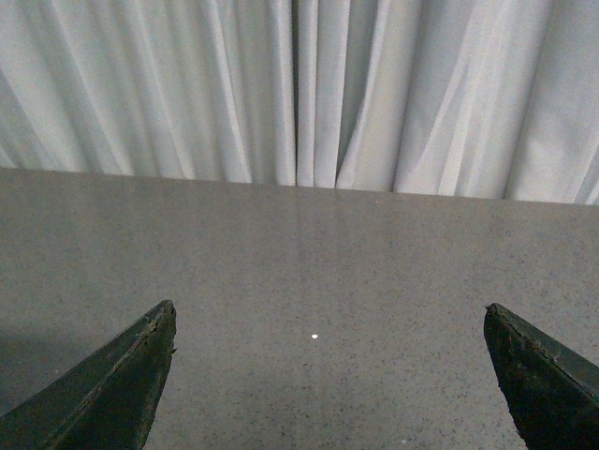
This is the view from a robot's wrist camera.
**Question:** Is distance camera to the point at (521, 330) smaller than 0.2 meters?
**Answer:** Yes.

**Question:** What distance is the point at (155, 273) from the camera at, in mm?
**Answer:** 483 millimeters, roughly.

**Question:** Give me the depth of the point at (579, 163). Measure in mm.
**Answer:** Roughly 529 millimeters.

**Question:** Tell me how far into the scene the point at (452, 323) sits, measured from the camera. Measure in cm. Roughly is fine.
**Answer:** The point at (452, 323) sits about 39 centimeters away.

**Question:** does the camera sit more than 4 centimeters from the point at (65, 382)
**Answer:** Yes.

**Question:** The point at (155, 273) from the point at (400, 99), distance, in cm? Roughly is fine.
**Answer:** Straight line: 43 centimeters.

